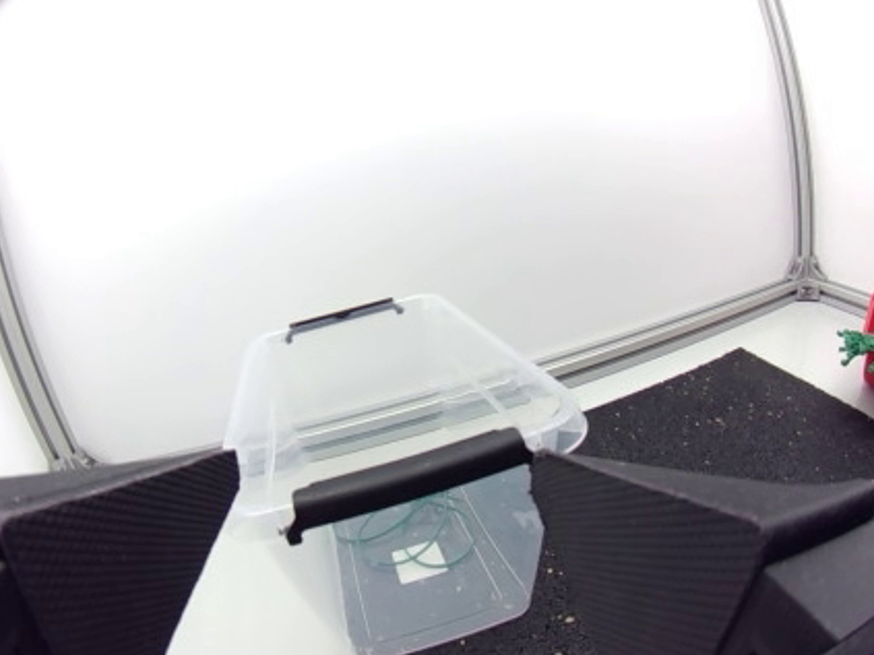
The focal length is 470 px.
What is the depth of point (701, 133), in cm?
57.5
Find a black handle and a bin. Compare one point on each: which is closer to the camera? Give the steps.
Black handle: at (383, 486), depth ≈ 19.2 cm
Bin: at (395, 414), depth ≈ 57.6 cm
Depths: 19.2 < 57.6
Closer: black handle
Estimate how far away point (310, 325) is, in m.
0.450
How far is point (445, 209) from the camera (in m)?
0.556
